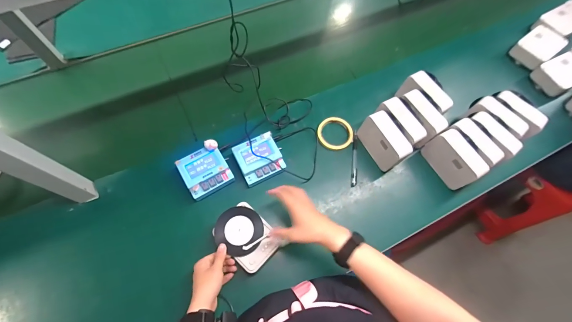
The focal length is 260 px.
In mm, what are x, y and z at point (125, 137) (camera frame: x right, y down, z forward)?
(-537, -78, 879)

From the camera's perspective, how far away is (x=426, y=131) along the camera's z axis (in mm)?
614

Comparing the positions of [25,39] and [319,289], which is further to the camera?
[25,39]

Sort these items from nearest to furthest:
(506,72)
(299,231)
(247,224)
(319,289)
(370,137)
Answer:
(319,289)
(299,231)
(247,224)
(370,137)
(506,72)

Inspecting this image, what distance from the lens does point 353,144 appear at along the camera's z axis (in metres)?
0.695

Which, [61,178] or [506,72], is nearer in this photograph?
[61,178]

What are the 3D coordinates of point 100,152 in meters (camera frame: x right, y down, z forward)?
(-0.614, -0.028, 0.873)

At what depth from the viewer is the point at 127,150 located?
88.8 centimetres

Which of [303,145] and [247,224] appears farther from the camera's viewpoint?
[303,145]

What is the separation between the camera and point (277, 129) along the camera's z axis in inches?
27.19

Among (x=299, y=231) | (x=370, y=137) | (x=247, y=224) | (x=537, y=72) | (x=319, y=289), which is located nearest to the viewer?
(x=319, y=289)

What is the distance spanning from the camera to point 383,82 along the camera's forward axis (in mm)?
759

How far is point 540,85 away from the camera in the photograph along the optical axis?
0.791 metres

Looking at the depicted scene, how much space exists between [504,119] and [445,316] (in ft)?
1.750

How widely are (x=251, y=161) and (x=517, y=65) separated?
0.891m

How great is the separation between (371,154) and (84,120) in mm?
884

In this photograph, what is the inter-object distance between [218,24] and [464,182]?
2.721 ft

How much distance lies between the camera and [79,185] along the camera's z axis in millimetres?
561

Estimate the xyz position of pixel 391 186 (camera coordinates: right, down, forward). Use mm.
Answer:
(263, 65, 658)

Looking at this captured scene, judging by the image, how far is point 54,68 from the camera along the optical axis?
2.481ft

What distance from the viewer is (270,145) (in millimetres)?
635

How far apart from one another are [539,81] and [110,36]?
4.365 ft

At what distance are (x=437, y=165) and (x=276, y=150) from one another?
1.316ft
